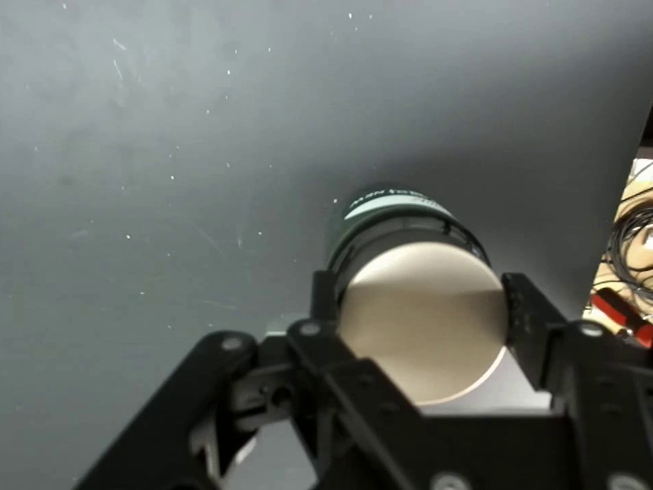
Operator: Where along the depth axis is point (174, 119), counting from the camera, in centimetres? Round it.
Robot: 33
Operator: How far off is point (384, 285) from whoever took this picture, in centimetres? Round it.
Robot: 16
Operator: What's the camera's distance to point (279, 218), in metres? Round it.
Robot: 0.36
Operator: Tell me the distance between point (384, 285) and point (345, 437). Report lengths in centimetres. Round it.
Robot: 7
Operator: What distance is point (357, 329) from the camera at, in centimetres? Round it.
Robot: 16
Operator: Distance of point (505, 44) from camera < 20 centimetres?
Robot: Nope.
